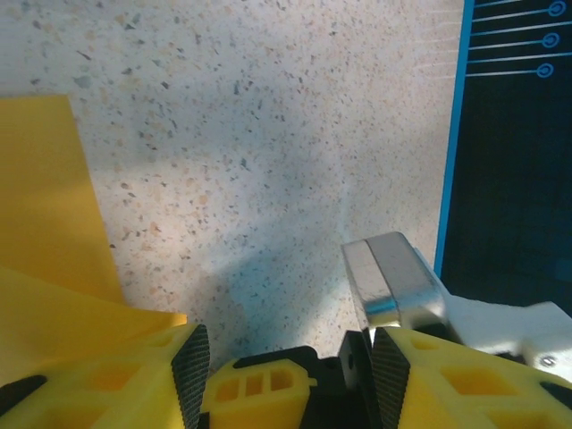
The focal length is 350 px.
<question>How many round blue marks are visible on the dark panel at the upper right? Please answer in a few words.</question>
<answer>Three round marks</answer>
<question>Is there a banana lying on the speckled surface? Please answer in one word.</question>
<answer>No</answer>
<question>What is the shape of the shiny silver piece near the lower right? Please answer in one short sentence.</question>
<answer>It is block-like with rounded edges.</answer>
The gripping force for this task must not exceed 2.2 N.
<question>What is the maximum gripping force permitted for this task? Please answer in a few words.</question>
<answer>2.2 N</answer>
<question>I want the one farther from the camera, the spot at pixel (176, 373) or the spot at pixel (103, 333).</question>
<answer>spot at pixel (103, 333)</answer>
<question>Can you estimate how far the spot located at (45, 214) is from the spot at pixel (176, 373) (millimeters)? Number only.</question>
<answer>62</answer>
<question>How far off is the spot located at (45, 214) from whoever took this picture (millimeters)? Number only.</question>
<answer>97</answer>
